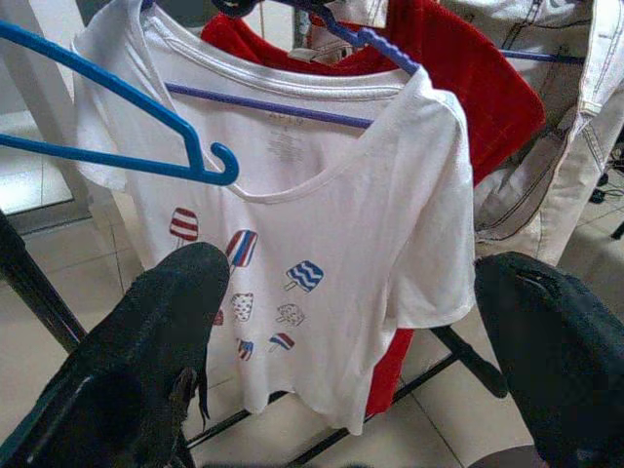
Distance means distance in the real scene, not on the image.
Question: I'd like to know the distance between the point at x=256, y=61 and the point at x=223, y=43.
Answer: 0.039 metres

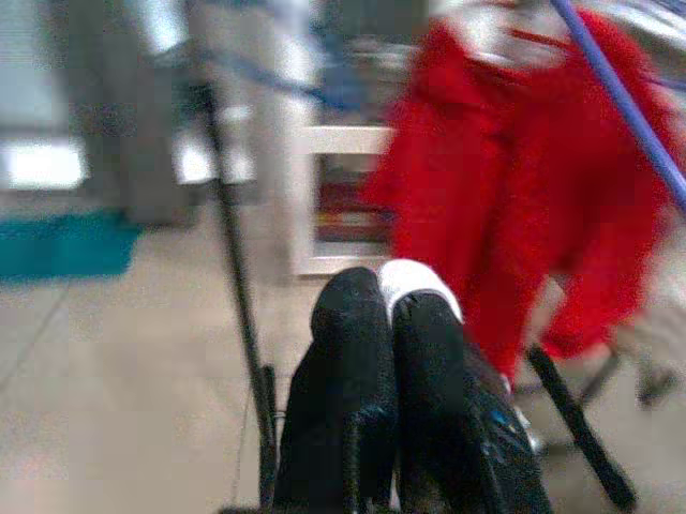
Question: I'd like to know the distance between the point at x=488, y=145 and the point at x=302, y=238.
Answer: 0.692 metres

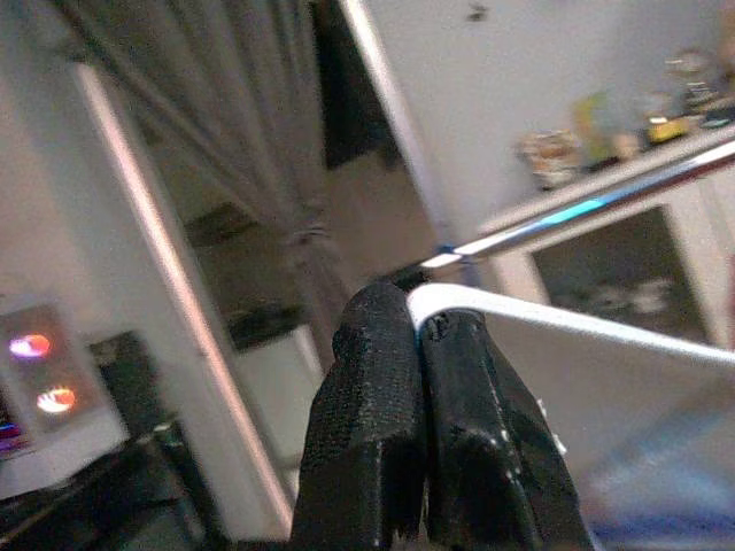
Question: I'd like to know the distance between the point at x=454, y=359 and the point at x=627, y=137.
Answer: 1.061 metres

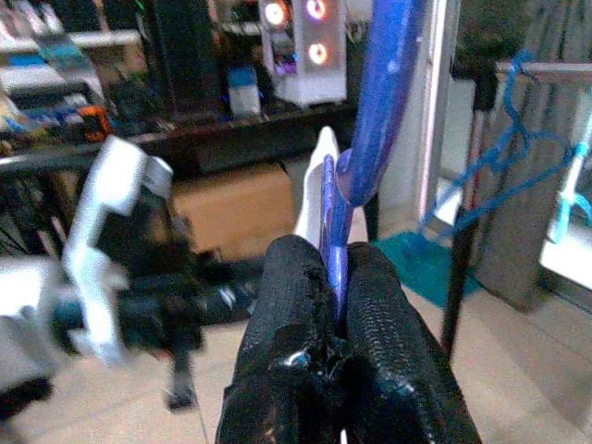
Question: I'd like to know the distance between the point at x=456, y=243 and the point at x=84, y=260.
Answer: 0.516 metres

